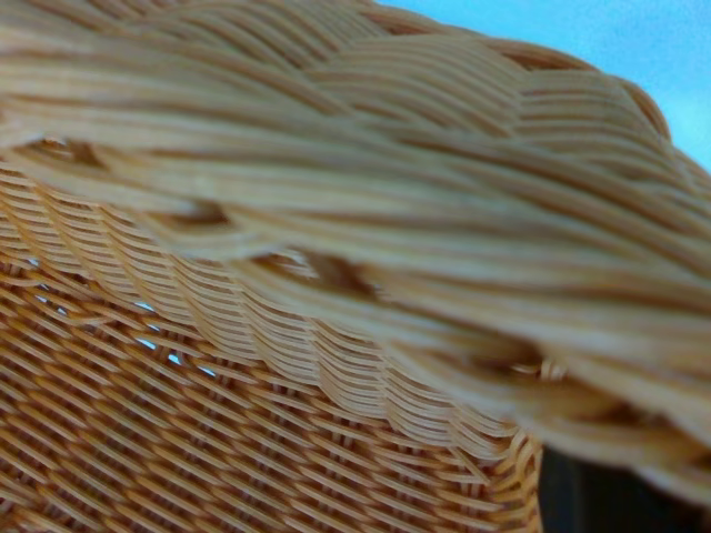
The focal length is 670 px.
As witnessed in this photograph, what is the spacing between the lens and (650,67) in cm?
26.5

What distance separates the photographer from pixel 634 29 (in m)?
0.264

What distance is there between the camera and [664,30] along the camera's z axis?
25.6cm

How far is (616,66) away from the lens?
0.903 ft
